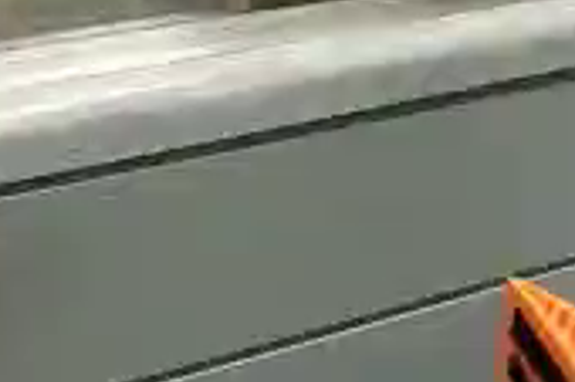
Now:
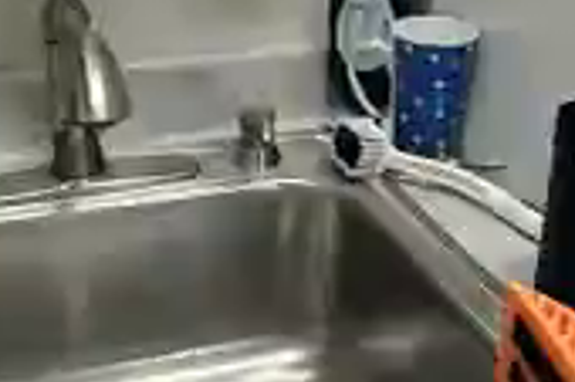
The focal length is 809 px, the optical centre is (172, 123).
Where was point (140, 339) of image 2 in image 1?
[61, 14]
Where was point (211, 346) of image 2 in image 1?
[134, 25]
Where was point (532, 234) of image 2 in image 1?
out of view
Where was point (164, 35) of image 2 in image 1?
out of view
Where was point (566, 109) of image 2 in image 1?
out of view
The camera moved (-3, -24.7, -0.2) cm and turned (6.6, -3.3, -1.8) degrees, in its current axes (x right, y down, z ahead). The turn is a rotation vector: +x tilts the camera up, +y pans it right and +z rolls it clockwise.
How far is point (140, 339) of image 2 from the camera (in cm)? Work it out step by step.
Match in image 1: (61, 14)
Lens distortion: small
With the camera's turn undone = (61, 14) rotated by (-6.6, 3.3, 1.8) degrees = (111, 106)
Disparity in y = 106 - 339 = -233 px
Pixels from centre = 106 - 123 = -17 px
Depth = (focal length * move down - pixels from centre * move ahead) / disparity = (809 * (-24.7) - (-17) * (-0.2)) / (-233) = (-19982.3 - 3.4) / (-233) = -19985.7 / (-233) = 85.8 cm
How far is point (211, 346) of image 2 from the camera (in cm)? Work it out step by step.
Match in image 1: (134, 25)
Lens distortion: small
With the camera's turn undone = (134, 25) rotated by (-6.6, 3.3, 1.8) degrees = (182, 118)
Disparity in y = 118 - 346 = -228 px
Pixels from centre = 118 - 123 = -5 px
Depth = (focal length * move down - pixels from centre * move ahead) / disparity = (809 * (-24.7) - (-5) * (-0.2)) / (-228) = (-19982.3 - 1) / (-228) = -19983.3 / (-228) = 87.6 cm
